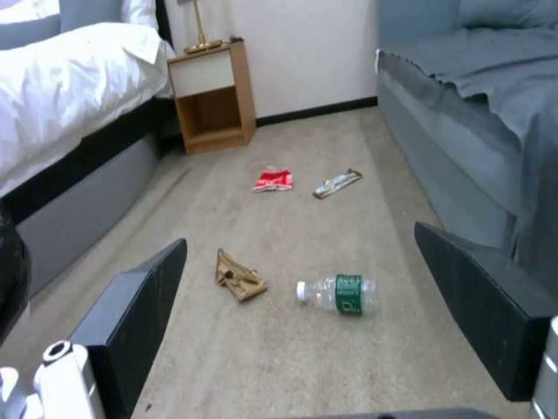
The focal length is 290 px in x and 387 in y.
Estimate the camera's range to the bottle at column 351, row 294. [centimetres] Roughly 59.7 centimetres from the viewpoint.
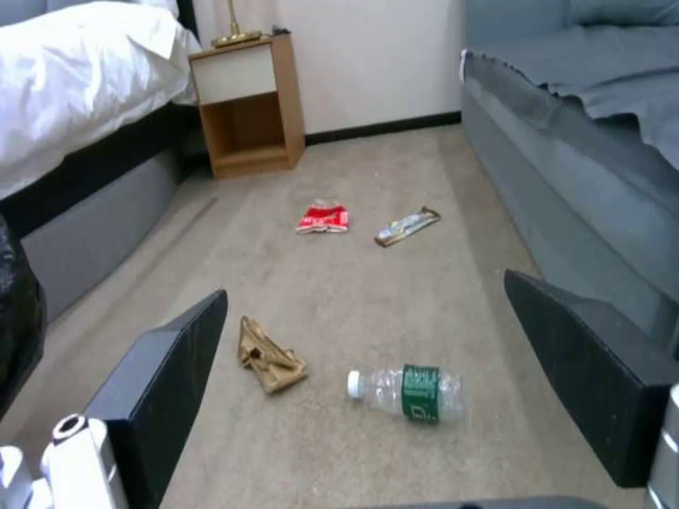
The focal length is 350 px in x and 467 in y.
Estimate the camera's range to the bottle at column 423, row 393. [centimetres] Roughly 50.7 centimetres from the viewpoint.
